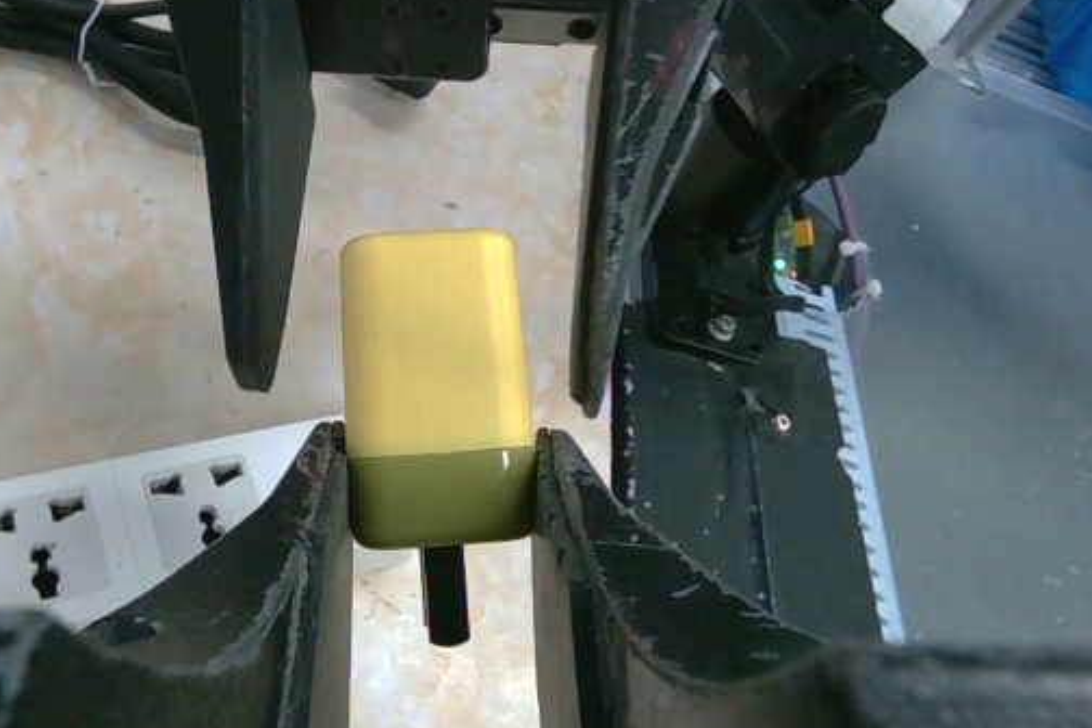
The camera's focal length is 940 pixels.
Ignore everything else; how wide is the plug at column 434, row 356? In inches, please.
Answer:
Best guess: 1.0 inches.
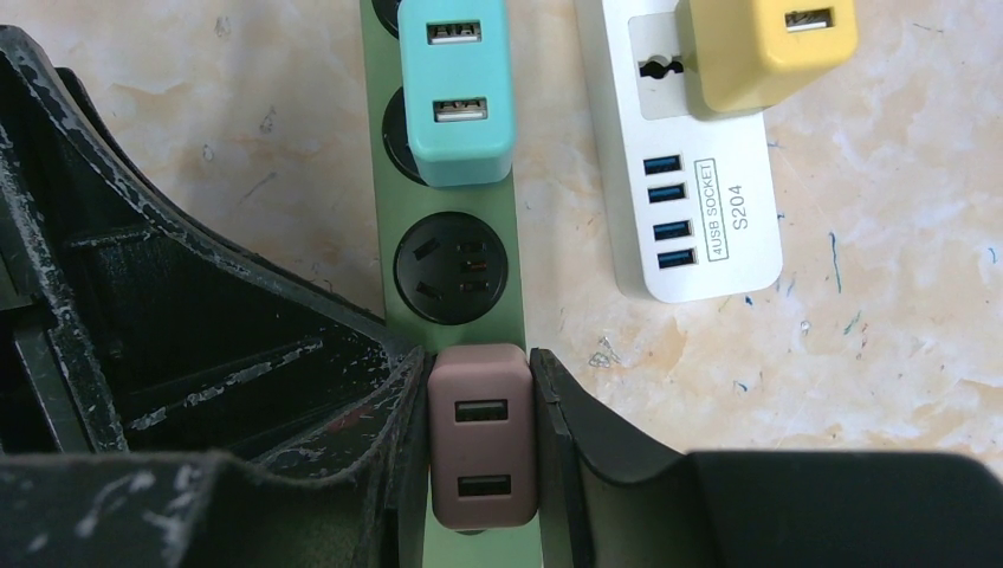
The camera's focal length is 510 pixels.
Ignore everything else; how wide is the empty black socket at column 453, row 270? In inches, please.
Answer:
Best guess: 1.4 inches.
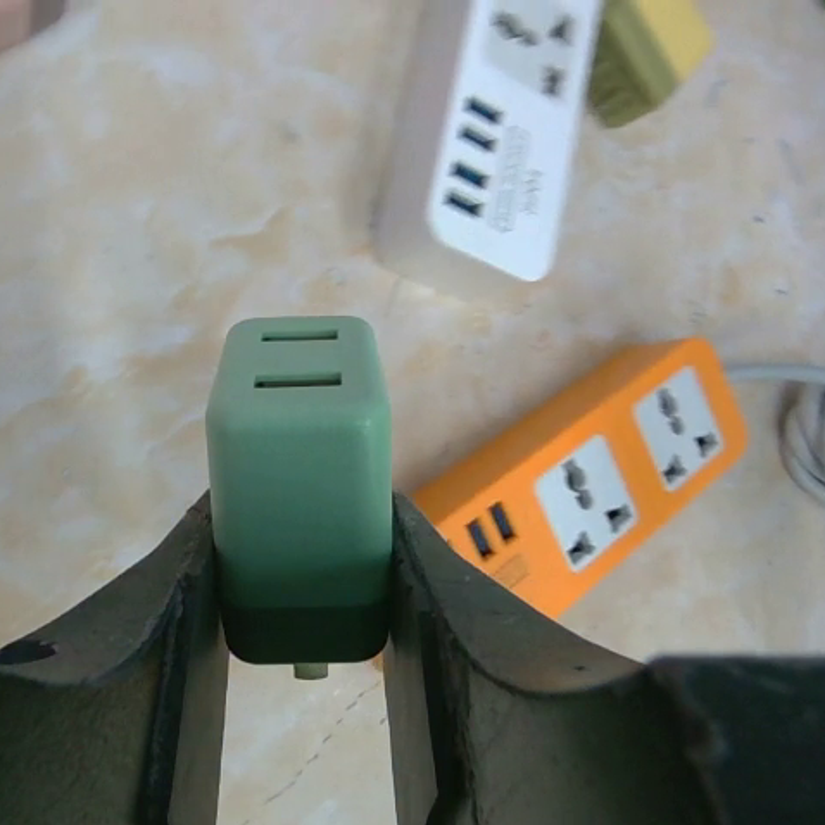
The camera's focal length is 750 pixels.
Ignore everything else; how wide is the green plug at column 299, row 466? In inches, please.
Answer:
Best guess: 1.0 inches.
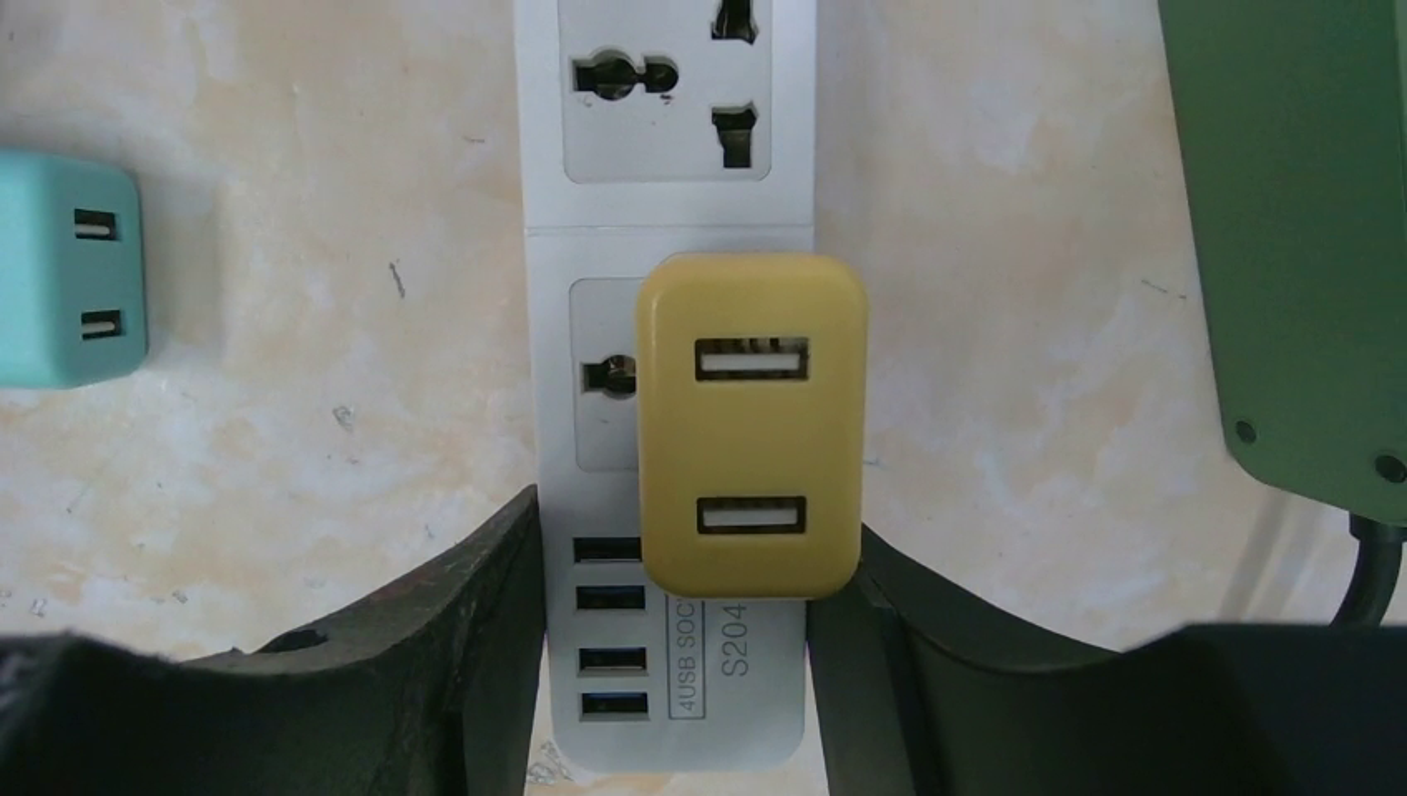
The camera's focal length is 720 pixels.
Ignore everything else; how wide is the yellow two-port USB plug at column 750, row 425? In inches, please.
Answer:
Best guess: 1.1 inches.
